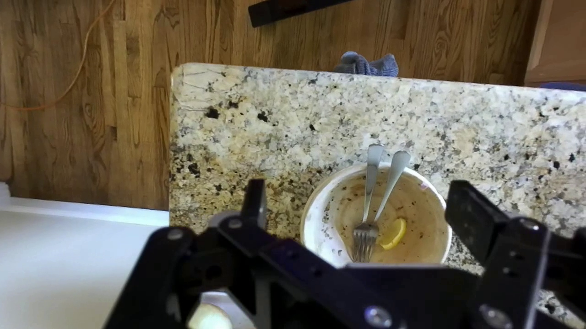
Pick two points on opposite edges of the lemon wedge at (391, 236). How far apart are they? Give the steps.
Actual span ≈ 5.6 cm
Edge pixels: (383, 247), (405, 220)
Apparent span = √((405 − 383)² + (247 − 220)²) = 35 px
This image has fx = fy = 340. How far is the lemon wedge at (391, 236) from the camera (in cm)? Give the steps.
Depth = focal length × actual span ÷ apparent span = 340 × 5.6 ÷ 35 = 54.4 cm
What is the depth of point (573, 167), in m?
0.490
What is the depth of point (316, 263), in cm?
8.7
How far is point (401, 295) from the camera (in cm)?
8.4
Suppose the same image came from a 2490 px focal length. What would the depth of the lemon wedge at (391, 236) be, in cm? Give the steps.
Depth = focal length × actual span ÷ apparent span = 2490 × 5.6 ÷ 35 = 398.4 cm
